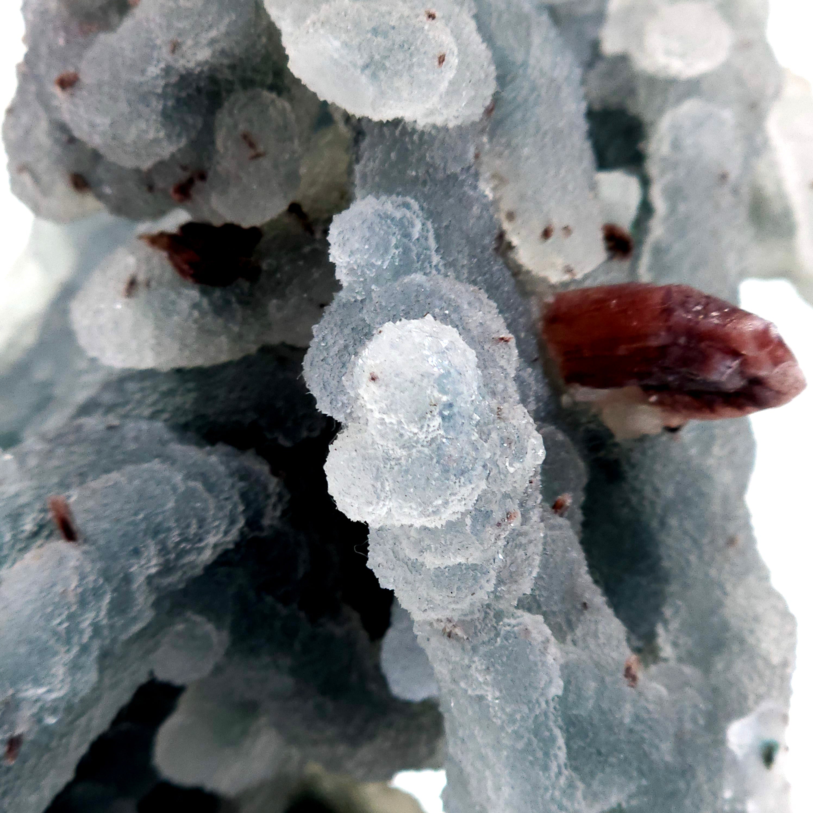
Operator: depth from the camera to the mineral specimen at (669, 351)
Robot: I'd say 6.5 cm.
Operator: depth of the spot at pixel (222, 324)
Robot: I'd say 7.3 cm.
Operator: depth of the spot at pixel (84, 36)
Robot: I'd say 7.1 cm.
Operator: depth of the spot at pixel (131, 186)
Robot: I'd say 7.4 cm.
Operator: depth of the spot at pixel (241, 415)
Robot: I'd say 7.5 cm.
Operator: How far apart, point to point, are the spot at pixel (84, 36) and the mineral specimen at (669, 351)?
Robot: Best guess: 4.0 cm.
